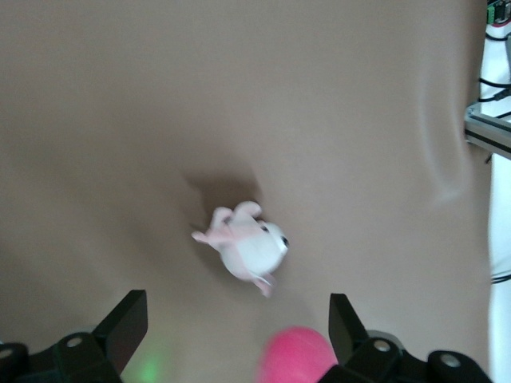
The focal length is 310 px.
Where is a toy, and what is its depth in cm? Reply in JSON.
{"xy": [252, 246], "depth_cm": 49.8}
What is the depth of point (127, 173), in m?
0.559
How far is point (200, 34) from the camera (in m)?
0.462
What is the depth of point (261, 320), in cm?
78.0
